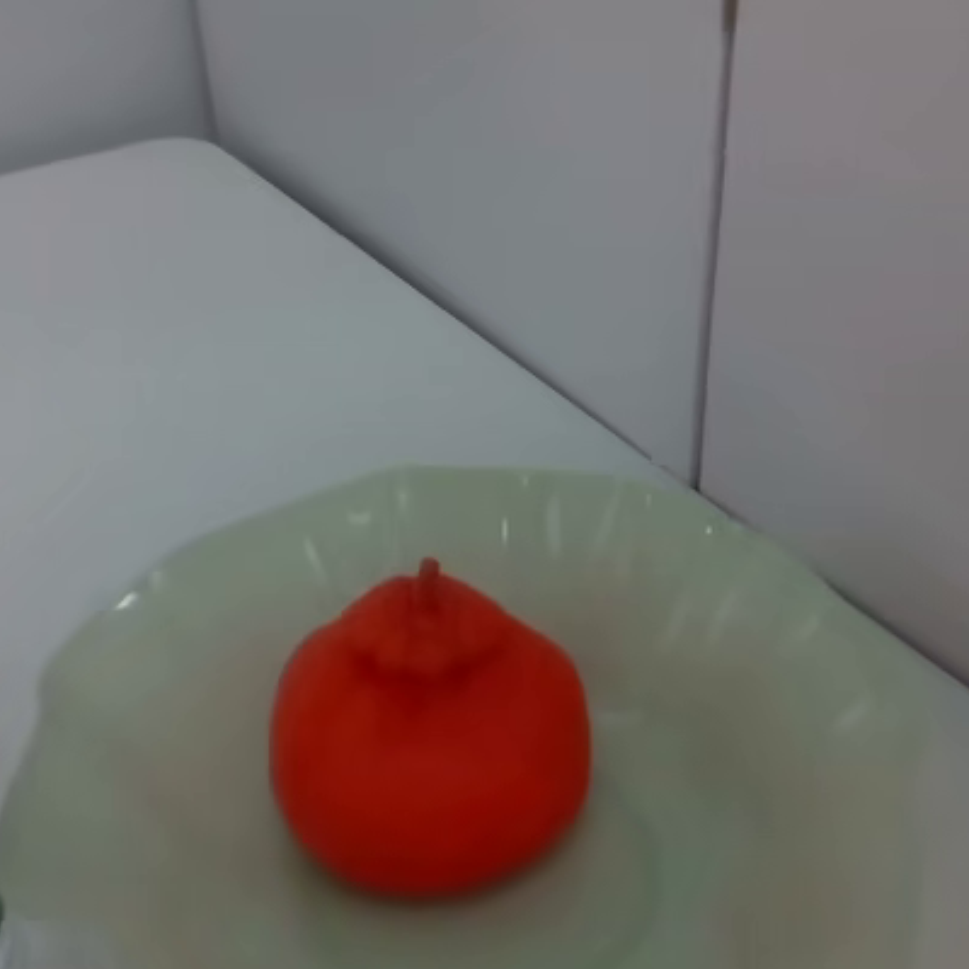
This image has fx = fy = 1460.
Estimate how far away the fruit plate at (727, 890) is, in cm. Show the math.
True span: about 22.9 cm
Edge pixels: (13, 790), (913, 836)
Span in the image = sqrt((913 - 13)^2 + (836 - 790)^2) = 901 px
Distance = focal length * true span / span in the image = 1460 * 22.9 / 901 = 37.1 cm
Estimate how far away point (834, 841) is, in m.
0.396
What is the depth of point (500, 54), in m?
0.527
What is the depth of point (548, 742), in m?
0.371
